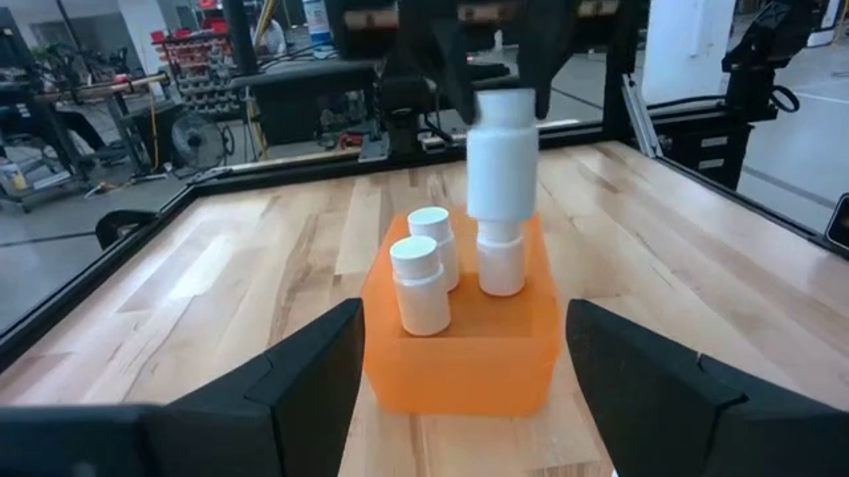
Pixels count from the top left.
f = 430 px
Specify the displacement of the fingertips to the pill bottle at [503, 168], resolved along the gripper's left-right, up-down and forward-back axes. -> 2.8 cm right / 1.5 cm up / 12.6 cm forward
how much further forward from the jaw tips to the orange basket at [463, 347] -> around 11.0 cm
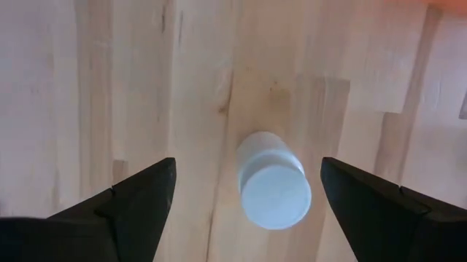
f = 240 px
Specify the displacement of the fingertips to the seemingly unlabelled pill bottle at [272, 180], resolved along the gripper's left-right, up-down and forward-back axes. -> 0.9 cm right / 0.8 cm down / 0.6 cm forward
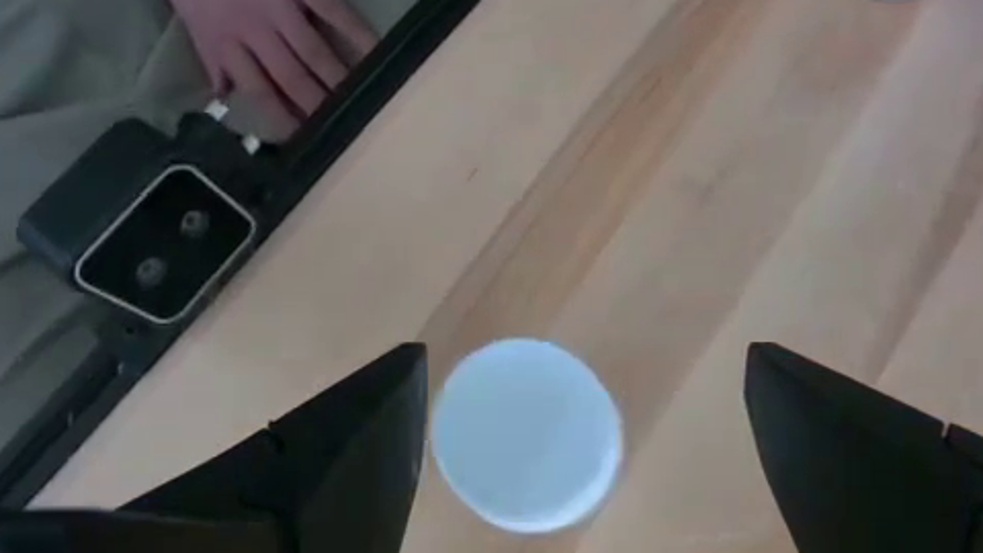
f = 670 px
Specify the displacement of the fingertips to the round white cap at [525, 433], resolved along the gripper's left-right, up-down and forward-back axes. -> 1.3 cm left / 2.6 cm down / 2.4 cm forward
